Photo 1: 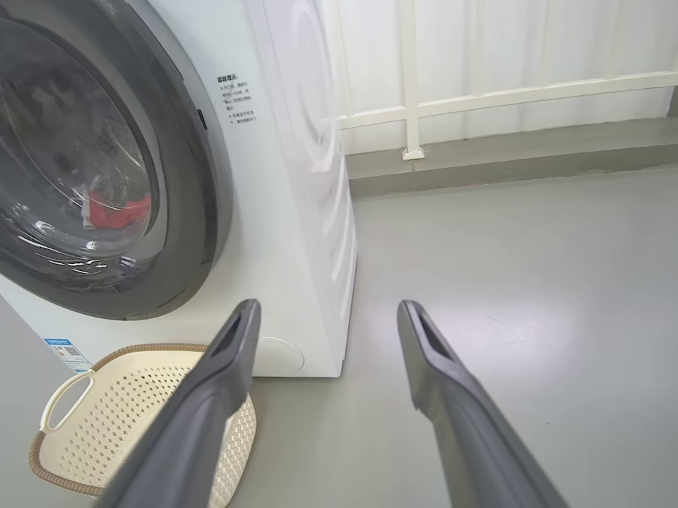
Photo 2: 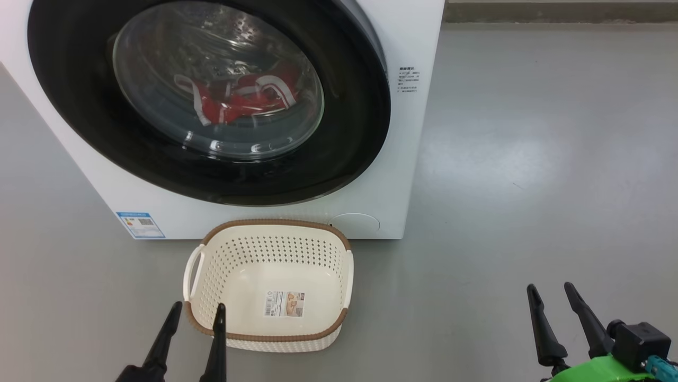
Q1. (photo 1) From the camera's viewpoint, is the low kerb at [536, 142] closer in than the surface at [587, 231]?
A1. No.

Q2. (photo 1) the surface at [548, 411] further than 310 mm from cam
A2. Yes.

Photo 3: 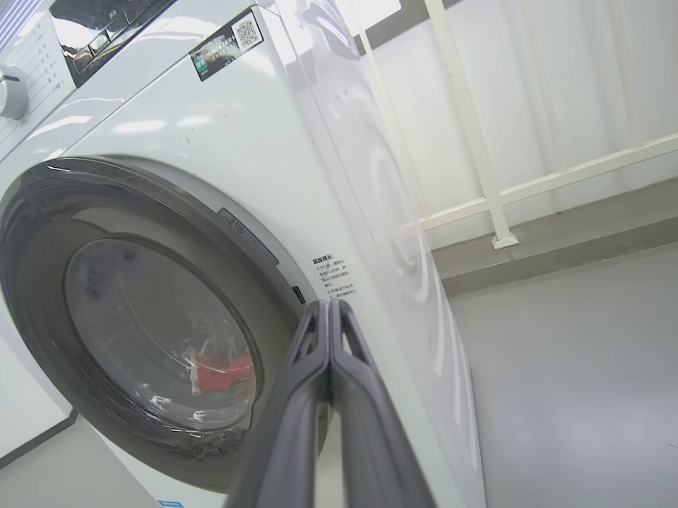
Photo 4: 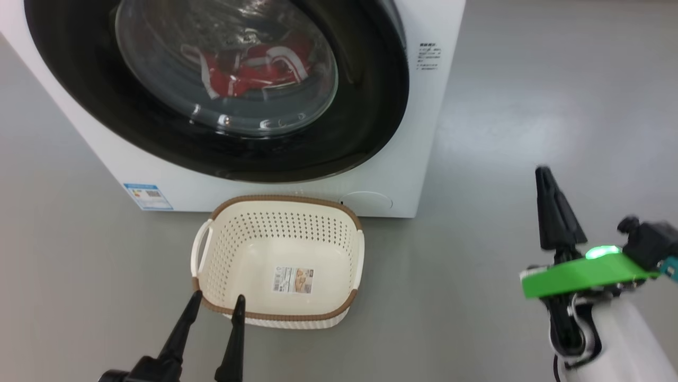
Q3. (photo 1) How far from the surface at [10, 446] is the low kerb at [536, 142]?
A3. 1674 mm.

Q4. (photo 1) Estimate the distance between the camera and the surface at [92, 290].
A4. 496 mm.

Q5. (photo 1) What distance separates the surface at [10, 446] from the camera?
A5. 602 mm.

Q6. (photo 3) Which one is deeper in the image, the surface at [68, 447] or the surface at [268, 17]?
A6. The surface at [68, 447].

